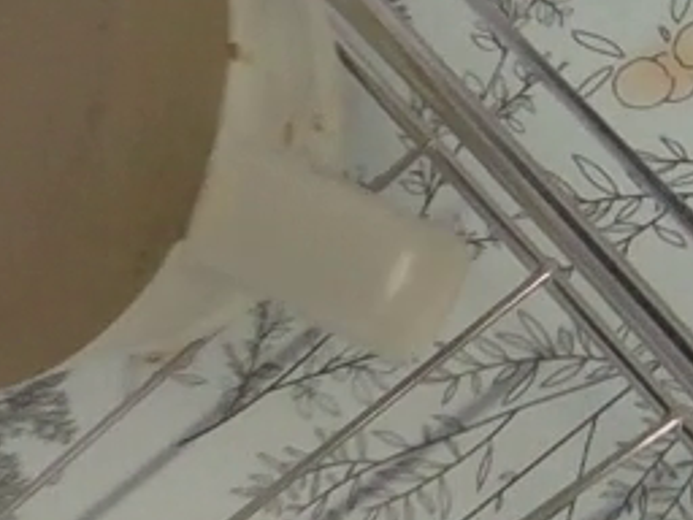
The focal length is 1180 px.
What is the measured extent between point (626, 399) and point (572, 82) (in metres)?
0.058

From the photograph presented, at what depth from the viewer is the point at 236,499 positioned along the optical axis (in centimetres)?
24.5

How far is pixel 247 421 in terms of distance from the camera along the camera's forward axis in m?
0.246

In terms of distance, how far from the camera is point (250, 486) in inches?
9.63

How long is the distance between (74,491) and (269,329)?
59 mm

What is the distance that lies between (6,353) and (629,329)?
120 mm

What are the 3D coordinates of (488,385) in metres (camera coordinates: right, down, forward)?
(0.025, 0.024, 0.233)

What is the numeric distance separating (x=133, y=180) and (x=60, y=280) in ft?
0.053

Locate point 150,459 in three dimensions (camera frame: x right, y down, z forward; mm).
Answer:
(-42, 43, 251)

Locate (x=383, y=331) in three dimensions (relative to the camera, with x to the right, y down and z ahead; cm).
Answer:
(0.4, 0.9, 15.8)

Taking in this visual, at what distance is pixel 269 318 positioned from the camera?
0.805ft

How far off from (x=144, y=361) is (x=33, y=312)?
0.339 ft

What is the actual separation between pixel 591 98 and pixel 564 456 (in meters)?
0.065

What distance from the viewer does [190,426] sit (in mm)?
249

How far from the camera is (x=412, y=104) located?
9.39 inches

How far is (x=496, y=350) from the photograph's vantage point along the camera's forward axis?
0.767 feet

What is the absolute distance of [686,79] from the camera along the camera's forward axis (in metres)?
0.228

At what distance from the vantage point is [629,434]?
0.745 ft
